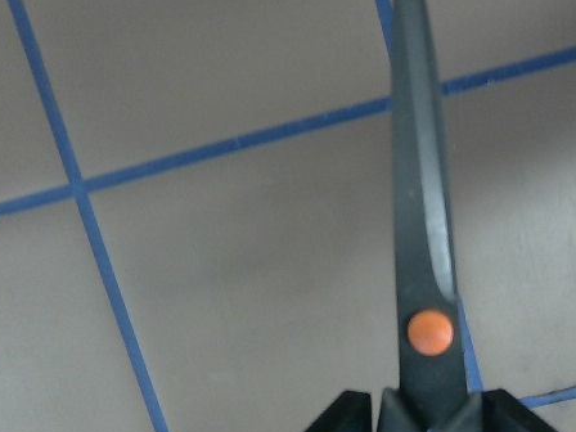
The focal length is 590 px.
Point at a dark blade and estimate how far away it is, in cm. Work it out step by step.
Pixel: (432, 379)
Edge pixels: (393, 192), (446, 187)
Apparent size = √((446 - 393)² + (192 - 187)²) = 53 px
Actual size ≈ 1.2 cm
Depth = focal length × actual size / apparent size = 590 × 1.2 / 53 = 13.4 cm
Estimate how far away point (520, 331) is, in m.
0.44
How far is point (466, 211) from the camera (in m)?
0.43
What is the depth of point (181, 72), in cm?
41.3
